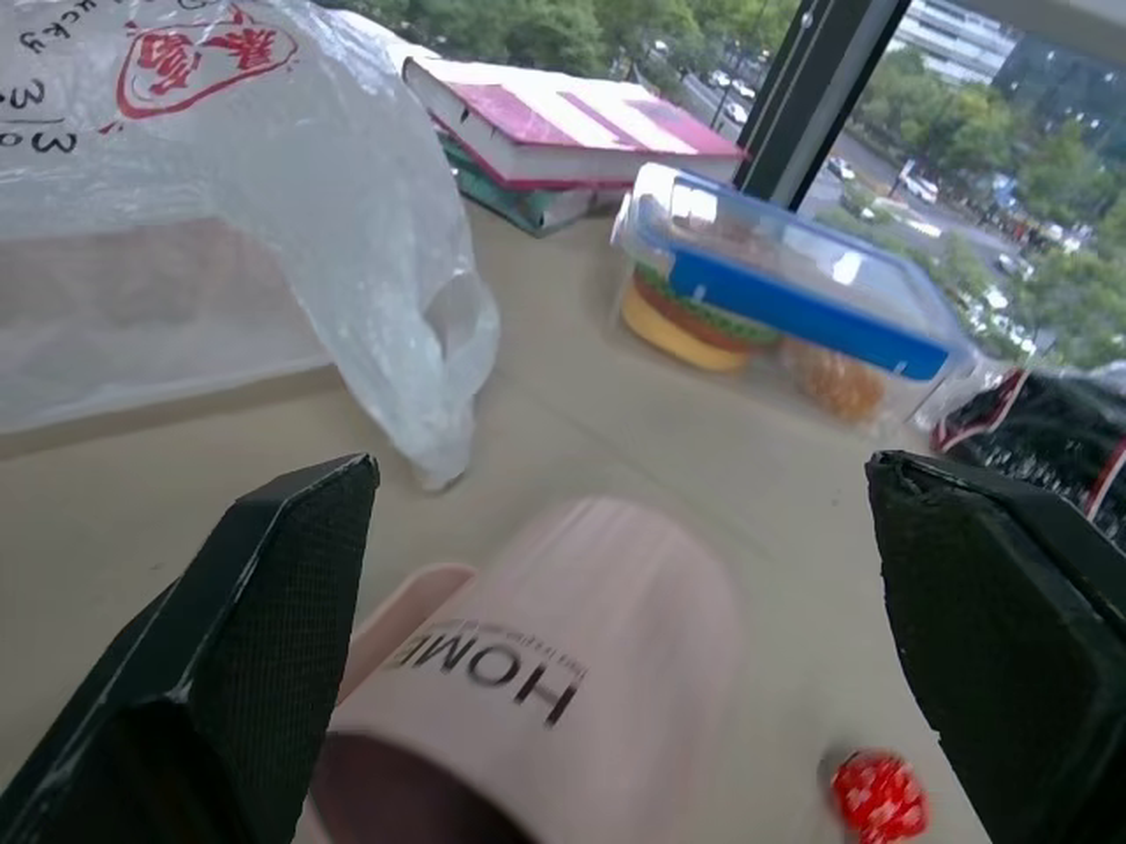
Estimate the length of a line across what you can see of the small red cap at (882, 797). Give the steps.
Actual span ≈ 2.7 cm
Edges: (833, 797), (926, 797)
Apparent span = 926 - 833 = 93 px
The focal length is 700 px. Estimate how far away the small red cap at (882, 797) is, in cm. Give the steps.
Depth = focal length * actual span / apparent span = 700 * 2.7 / 93 = 20.3 cm
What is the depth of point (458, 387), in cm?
25.7
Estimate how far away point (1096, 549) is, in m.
0.065
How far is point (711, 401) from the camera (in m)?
0.387
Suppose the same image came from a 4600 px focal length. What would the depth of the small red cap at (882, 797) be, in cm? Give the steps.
Depth = focal length * actual span / apparent span = 4600 * 2.7 / 93 = 133.5 cm
